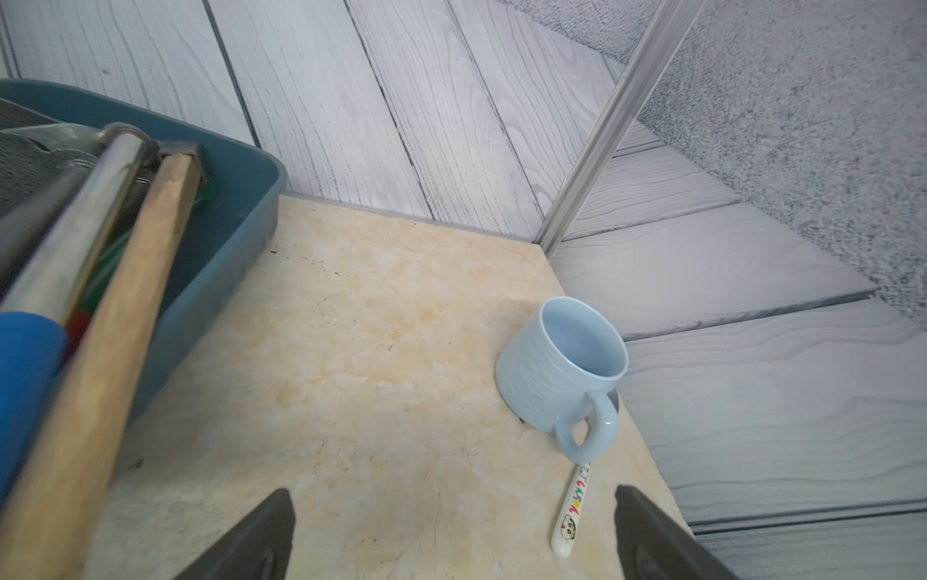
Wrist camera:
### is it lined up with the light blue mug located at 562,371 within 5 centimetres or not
nope

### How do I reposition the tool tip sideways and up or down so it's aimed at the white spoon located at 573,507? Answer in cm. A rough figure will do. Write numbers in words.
right by nine centimetres, then down by seventeen centimetres

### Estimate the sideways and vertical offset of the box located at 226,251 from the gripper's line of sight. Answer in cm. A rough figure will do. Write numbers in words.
left by seventeen centimetres, then up by two centimetres

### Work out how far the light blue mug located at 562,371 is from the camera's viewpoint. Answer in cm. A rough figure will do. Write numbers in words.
twenty-seven centimetres

